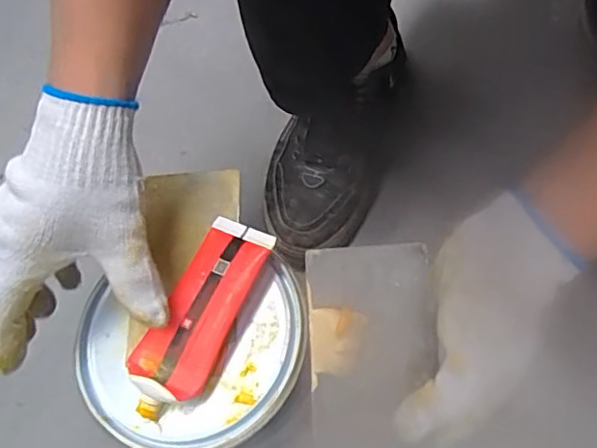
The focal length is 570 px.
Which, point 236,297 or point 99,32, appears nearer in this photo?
point 99,32

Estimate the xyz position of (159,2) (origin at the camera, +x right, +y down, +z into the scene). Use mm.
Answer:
(-93, -149, 386)

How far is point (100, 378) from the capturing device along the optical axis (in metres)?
0.402

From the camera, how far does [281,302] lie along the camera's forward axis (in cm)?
39.7

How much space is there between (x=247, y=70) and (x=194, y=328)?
1.314ft

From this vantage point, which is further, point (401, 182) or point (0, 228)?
point (401, 182)

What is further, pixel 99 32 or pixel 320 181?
pixel 320 181

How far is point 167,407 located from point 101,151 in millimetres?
170

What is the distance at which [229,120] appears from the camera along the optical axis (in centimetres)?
68.1

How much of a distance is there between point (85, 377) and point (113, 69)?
20.3 centimetres

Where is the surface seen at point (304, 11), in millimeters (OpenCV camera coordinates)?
(5, -155, 410)

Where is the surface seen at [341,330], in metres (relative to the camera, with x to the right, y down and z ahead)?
(0.024, 0.058, 0.319)

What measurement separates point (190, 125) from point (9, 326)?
34.3 centimetres

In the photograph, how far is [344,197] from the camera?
54.5 centimetres

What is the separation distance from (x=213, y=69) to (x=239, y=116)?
6.2 cm

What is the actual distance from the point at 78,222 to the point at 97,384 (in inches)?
4.82

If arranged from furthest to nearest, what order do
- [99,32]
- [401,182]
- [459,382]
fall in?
[401,182]
[99,32]
[459,382]

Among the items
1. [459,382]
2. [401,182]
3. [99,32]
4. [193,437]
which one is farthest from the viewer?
[401,182]

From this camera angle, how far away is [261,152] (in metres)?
0.699

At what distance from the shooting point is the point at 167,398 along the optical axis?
37.3 centimetres

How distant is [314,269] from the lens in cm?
33.0

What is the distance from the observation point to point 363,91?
20.80 inches

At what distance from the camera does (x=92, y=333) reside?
0.413 m
